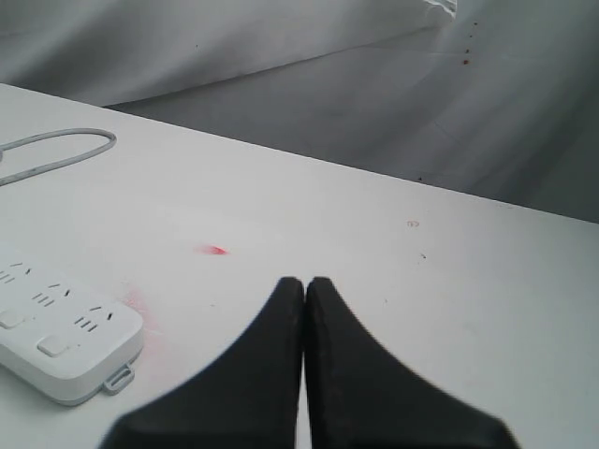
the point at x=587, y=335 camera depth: 0.430 m
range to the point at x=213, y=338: 0.341 m
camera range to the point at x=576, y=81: 0.894 m
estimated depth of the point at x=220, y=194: 0.552 m
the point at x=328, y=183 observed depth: 0.630 m
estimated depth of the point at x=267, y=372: 0.071 m
